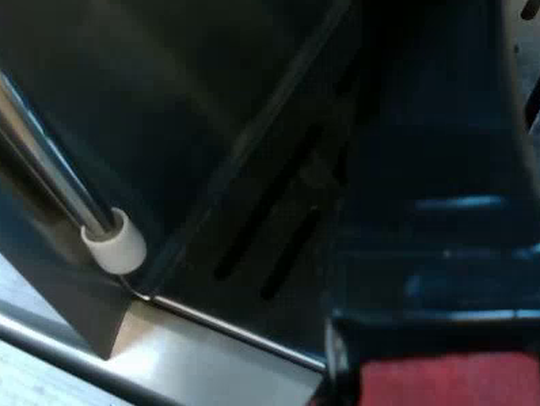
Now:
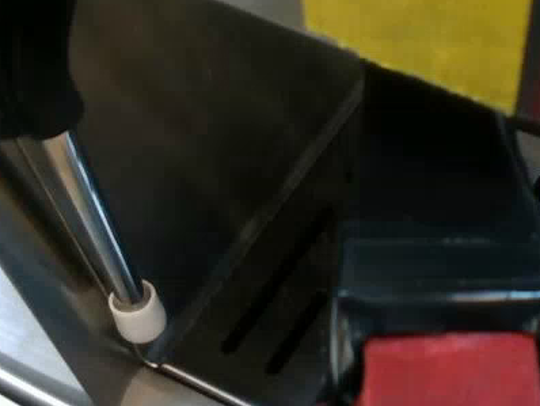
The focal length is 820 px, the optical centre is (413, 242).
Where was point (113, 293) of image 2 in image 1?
[83, 223]
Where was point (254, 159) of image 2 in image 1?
[231, 75]
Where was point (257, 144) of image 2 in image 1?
[232, 58]
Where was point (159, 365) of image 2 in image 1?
[151, 298]
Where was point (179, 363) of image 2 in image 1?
[174, 293]
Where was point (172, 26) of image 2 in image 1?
out of view
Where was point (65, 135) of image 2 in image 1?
out of view
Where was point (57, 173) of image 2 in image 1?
out of view
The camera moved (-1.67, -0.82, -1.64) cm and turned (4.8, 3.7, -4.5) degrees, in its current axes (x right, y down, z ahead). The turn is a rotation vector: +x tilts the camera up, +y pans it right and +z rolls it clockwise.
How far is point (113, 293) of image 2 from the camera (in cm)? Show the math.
In image 1: (83, 223)
Lens distortion: small
With the camera's turn undone = (83, 223) rotated by (-4.8, -3.7, 4.5) degrees = (20, 263)
Parallax in x = 20 − 113 = -93 px
Pixels from centre = 20 − 413 = -393 px
Depth = (focal length × move right − pixels from centre × move ahead) ÷ parallax = (820 × (-1.67) − (-393) × (-1.64)) ÷ (-93) = (-1369.4 − 644.52) ÷ (-93) = -2013.92 ÷ (-93) = 21.7 cm
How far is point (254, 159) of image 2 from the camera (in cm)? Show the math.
In image 1: (231, 75)
Lens distortion: small
With the camera's turn undone = (231, 75) rotated by (-4.8, -3.7, 4.5) degrees = (189, 128)
Parallax in x = 189 − 254 = -65 px
Pixels from centre = 189 − 413 = -224 px
Depth = (focal length × move right − pixels from centre × move ahead) ÷ parallax = (820 × (-1.67) − (-224) × (-1.64)) ÷ (-65) = (-1369.4 − 367.36) ÷ (-65) = -1736.76 ÷ (-65) = 26.7 cm
